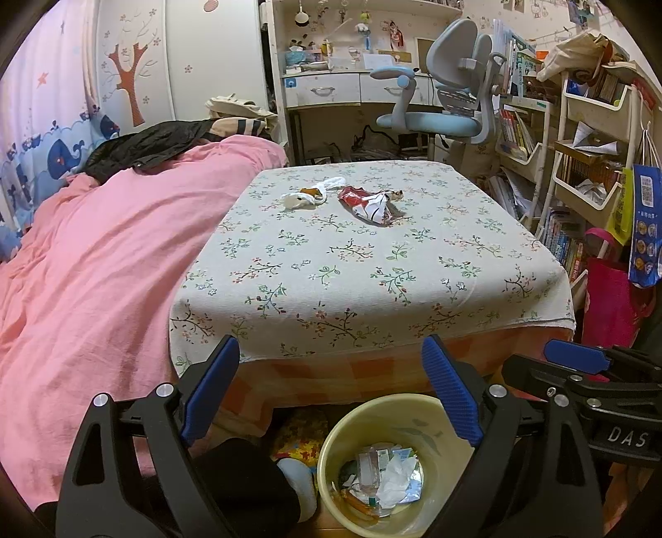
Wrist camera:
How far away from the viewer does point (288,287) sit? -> 25.0 cm
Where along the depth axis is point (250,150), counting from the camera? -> 71.4 cm
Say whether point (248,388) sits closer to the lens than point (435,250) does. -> nope
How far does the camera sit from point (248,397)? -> 35.2 cm
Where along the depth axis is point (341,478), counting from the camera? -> 35.8 cm
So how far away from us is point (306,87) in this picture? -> 111.2 cm
